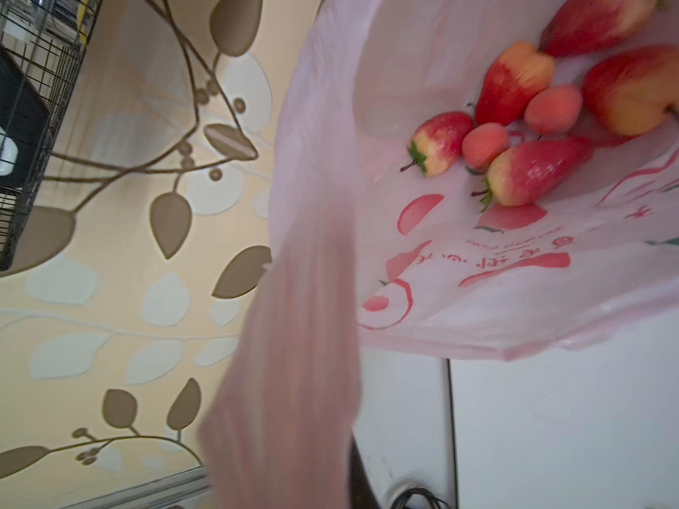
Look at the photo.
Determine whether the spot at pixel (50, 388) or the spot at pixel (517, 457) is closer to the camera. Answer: The spot at pixel (517, 457) is nearer the lens.
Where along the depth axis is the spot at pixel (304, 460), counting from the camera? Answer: 6.7 cm.
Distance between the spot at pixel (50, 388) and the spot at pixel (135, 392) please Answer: About 10.1 cm.
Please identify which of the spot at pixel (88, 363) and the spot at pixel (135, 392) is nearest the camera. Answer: the spot at pixel (88, 363)
